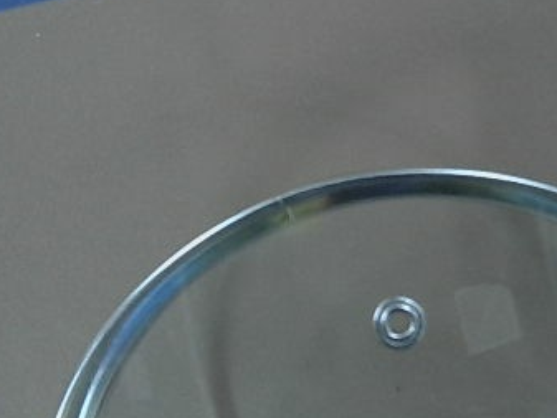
Estimate the camera's range to point (534, 189).
183 millimetres
Quick one: depth of point (546, 253)?
200 millimetres
Where along the depth axis is point (417, 273), counting from the camera?
207 millimetres
How far is point (238, 126) located from point (417, 273)?
64 millimetres
